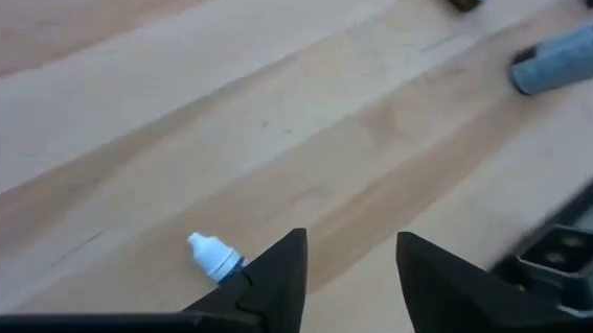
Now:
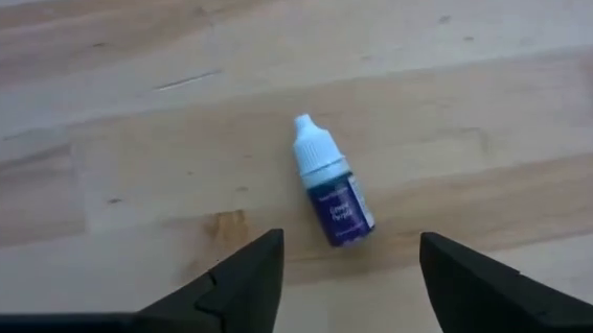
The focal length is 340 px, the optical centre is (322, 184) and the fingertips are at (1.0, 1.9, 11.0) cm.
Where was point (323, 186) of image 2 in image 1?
[227, 276]
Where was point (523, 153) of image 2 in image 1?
[348, 189]
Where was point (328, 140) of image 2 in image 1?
[218, 243]
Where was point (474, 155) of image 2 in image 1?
[318, 204]
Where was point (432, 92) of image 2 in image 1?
[275, 175]
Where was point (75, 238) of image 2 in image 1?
out of view
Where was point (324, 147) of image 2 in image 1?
[218, 250]
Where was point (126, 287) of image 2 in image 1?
out of view
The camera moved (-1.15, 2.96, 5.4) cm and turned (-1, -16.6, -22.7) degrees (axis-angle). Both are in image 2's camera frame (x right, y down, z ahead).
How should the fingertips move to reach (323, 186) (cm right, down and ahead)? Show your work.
Match in image 1: (227, 276)
Lens distortion: small
With the camera's turn undone = (227, 276) rotated by (1, 16.6, 22.7) degrees = (300, 243)
Shift in y = 243 - 186 = 57 px
Pixels from centre = 243 - 184 = 59 px
Depth = (focal length * move down - pixels from centre * move ahead) / shift = (340 * 2.96 - 59 * 5.4) / 57 = (1006.4 - 318.6) / 57 = 687.8 / 57 = 12.1 cm
Right of the camera = (x - centre x) * depth / focal length = (323 - 322) * 12.1 / 340 = 0.0 cm
Down from the camera = (y - centre y) * depth / focal length = (186 - 184) * 12.1 / 340 = 0.1 cm
Offset = (right, down, depth) - fingertips = (0.0, 0.1, 12.1) - (1.0, 1.9, 11.0) = (-1.0, -1.8, 1.1) cm
Between the fingers? no
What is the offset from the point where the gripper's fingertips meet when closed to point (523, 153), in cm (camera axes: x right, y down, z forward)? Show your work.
Match in image 1: (348, 189)
Lens distortion: small
With the camera's turn undone = (348, 189) rotated by (1, 16.6, 22.7) degrees = (446, 214)
Shift in x = 446 - 523 = -77 px
Pixels from centre = 446 - 322 = 124 px
Depth = (focal length * move right - pixels from centre * move ahead) / shift = (340 * (-1.15) - 124 * 5.4) / (-77) = (-391 - 669.6) / (-77) = -1060.6 / (-77) = 13.8 cm
Right of the camera = (x - centre x) * depth / focal length = (523 - 322) * 13.8 / 340 = 8.2 cm
Down from the camera = (y - centre y) * depth / focal length = (153 - 184) * 13.8 / 340 = -1.3 cm
Offset = (right, down, depth) - fingertips = (8.2, -1.3, 13.8) - (1.0, 1.9, 11.0) = (7.2, -3.2, 2.8) cm
Between the fingers? no
